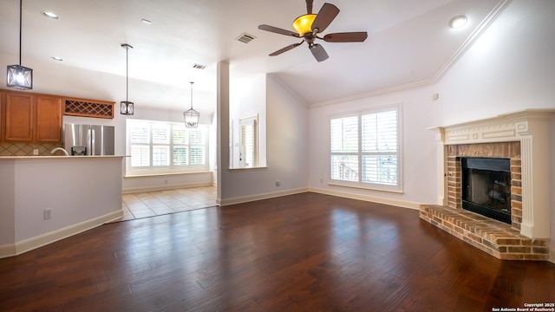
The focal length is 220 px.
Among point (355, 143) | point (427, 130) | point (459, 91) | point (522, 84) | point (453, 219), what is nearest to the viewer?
point (522, 84)

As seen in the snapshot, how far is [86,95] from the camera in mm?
5828

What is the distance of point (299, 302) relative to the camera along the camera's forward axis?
1.73m

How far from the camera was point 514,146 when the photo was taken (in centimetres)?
271

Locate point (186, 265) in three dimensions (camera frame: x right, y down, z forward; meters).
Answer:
(-0.93, 1.12, 2.30)

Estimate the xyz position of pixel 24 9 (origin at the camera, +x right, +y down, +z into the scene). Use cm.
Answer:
(-332, -193, 295)

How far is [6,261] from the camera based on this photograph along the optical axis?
2395 mm

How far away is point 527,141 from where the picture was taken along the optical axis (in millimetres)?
2498

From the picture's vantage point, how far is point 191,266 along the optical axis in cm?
229

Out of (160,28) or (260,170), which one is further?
(260,170)

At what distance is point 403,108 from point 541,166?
2546 mm

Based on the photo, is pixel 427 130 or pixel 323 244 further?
pixel 427 130

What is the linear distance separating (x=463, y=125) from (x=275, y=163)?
3.85m

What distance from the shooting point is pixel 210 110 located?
8102 mm

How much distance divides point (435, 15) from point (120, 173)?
5588mm

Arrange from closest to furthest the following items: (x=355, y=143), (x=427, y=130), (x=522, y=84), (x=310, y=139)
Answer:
(x=522, y=84)
(x=427, y=130)
(x=355, y=143)
(x=310, y=139)

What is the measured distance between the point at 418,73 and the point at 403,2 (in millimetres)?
1765

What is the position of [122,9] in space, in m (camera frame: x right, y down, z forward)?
(-2.06, -1.96, 2.99)

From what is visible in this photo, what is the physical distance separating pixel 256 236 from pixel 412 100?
4.05 m

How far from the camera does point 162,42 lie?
3920 mm

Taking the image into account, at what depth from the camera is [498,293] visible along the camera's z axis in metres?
1.82

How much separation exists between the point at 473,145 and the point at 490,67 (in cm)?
109
